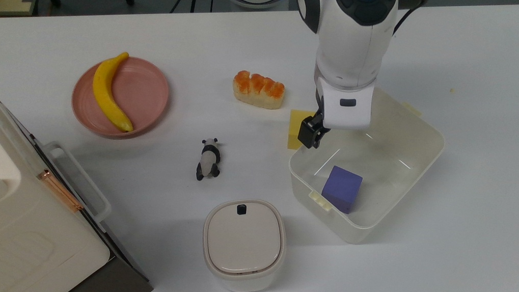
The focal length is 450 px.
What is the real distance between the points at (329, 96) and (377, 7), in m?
0.147
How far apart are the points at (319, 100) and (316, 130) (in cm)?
4.9
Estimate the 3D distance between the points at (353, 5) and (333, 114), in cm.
15.7
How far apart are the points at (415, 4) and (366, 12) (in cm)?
14.7
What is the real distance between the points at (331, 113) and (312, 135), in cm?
11.3
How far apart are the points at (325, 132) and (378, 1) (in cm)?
28.2
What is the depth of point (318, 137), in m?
0.753
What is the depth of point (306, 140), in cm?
74.6
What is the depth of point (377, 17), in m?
0.485
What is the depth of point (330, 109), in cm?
60.4
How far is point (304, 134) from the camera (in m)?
0.727
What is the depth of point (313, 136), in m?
0.720
